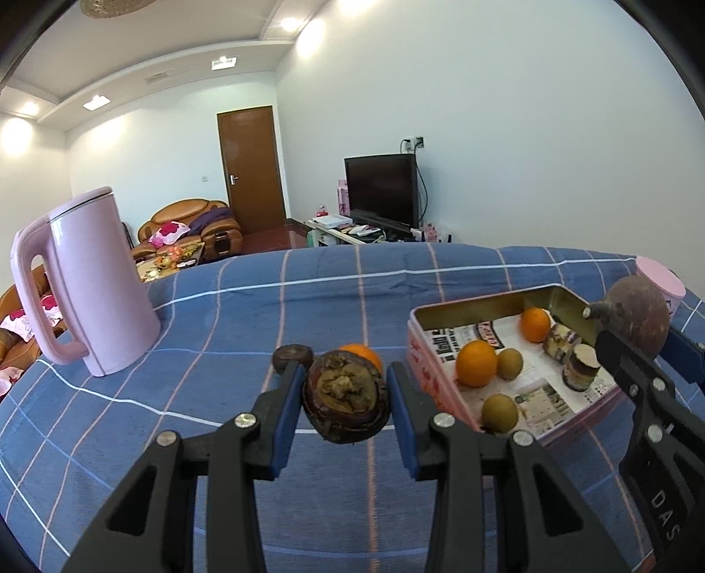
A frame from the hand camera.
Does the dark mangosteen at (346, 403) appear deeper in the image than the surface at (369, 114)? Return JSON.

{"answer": false}

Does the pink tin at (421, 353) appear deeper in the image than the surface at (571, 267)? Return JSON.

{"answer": false}

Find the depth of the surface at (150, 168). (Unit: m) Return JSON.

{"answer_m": 2.868}

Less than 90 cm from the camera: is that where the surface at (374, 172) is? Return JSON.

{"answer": false}

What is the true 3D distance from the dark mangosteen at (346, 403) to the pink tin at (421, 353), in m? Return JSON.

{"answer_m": 0.112}

